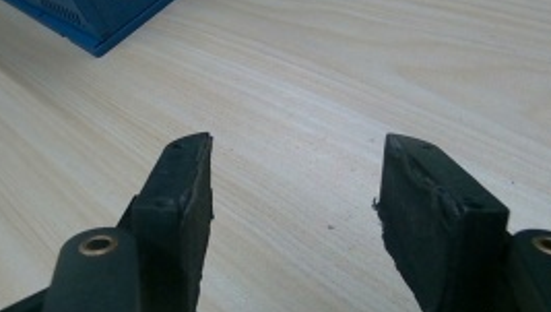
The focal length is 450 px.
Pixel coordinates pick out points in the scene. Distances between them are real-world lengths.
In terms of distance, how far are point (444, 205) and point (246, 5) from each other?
233mm

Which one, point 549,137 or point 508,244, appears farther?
point 549,137

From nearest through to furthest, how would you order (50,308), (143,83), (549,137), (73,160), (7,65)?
(50,308) → (549,137) → (73,160) → (143,83) → (7,65)

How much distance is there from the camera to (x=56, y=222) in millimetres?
204

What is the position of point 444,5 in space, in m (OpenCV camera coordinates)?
(0.090, -0.080, 0.238)

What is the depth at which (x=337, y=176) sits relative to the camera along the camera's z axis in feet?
0.617

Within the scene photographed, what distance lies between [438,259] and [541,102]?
0.146 m

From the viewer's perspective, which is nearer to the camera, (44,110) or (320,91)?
(320,91)

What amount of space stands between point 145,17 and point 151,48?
0.031 m

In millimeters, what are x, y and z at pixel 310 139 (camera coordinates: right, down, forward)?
(16, -8, 202)

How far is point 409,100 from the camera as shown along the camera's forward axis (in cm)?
20.4

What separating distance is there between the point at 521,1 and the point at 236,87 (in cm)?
15.1

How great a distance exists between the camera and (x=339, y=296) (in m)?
0.158

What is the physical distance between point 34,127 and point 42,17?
4.35 inches

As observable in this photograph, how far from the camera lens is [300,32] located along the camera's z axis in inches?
9.85

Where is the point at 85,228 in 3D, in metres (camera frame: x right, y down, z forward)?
(-0.085, 0.032, 0.198)

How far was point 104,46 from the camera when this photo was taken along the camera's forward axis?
27.4cm

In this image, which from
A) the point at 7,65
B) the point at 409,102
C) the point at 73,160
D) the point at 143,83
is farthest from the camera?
the point at 7,65

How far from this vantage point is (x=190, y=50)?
26.1 cm

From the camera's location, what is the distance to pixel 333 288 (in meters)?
0.161

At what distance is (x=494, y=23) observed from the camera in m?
0.222

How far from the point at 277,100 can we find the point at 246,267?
8.6 cm

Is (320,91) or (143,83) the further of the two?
(143,83)
